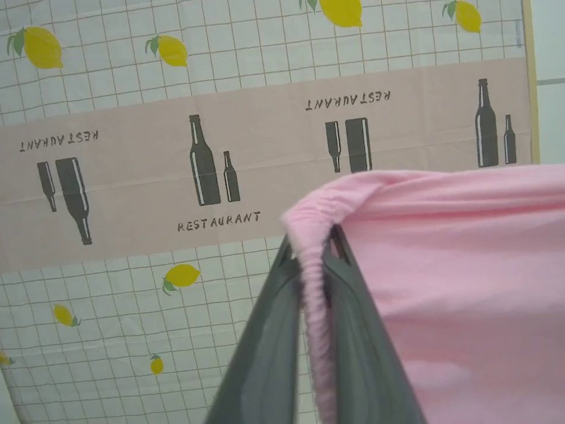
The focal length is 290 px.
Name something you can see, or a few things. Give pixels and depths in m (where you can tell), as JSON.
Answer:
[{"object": "garment", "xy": [516, 265]}, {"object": "lemon-and-bottle print sheet", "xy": [133, 177], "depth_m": 0.600}]

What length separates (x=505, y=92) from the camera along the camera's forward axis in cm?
55.5

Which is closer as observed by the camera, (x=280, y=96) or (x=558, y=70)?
(x=280, y=96)

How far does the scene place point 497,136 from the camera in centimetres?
56.8

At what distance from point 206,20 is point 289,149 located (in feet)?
0.968

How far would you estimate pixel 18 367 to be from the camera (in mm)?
680

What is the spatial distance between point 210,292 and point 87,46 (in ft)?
1.806

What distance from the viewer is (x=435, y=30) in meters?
0.542

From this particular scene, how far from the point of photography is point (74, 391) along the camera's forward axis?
0.688 metres

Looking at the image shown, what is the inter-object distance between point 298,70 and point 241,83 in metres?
0.116

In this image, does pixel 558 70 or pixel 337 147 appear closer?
pixel 337 147

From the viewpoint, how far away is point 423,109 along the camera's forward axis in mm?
567

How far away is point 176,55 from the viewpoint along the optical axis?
0.559 m

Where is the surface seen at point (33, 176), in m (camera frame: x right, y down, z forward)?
(-0.513, -0.072, 0.605)

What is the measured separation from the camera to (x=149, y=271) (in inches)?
24.84

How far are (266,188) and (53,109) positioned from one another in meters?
0.452

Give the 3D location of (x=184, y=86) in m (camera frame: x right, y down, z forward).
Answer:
(-0.193, -0.248, 0.569)
